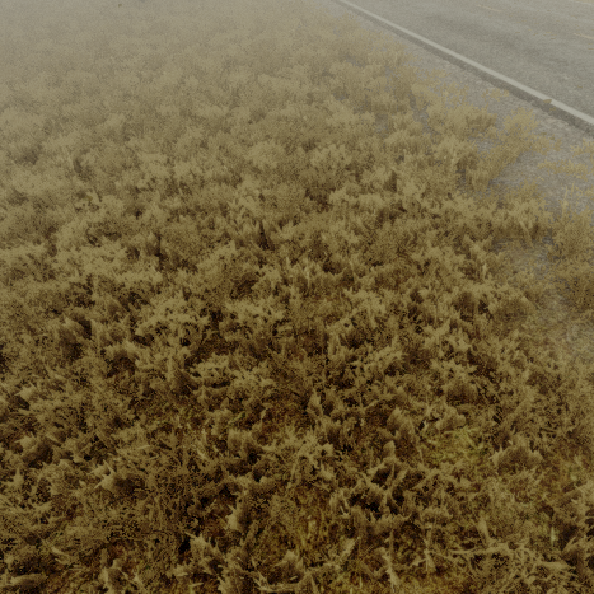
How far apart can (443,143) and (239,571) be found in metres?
5.97

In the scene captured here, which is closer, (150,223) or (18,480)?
(18,480)

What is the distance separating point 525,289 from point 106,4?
2322 cm

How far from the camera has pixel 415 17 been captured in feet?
44.4

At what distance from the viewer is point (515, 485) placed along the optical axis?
11.0 ft

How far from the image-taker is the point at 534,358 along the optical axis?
3.99 metres

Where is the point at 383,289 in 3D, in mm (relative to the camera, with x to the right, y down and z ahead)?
(1032, -101, 4721)

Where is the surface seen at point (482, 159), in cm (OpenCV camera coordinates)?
(323, -239, 667)

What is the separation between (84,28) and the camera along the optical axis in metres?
15.9

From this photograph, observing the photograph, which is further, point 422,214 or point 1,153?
point 1,153

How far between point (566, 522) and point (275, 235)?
13.6 feet

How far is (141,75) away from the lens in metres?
11.9

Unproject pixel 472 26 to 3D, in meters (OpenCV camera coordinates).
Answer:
(5.60, -8.63, 11.97)

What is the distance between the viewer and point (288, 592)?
303 cm

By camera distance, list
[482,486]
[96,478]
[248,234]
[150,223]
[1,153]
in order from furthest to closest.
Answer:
[1,153]
[150,223]
[248,234]
[96,478]
[482,486]

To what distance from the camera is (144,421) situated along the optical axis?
13.0 ft

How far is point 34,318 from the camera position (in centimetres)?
487

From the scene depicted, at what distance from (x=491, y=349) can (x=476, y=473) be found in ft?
3.94

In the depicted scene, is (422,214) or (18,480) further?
(422,214)

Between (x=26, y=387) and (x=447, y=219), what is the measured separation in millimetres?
5450

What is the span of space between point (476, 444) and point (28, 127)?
1037 centimetres

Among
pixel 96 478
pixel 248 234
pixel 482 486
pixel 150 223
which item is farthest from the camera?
pixel 150 223

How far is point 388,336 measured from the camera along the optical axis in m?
4.12
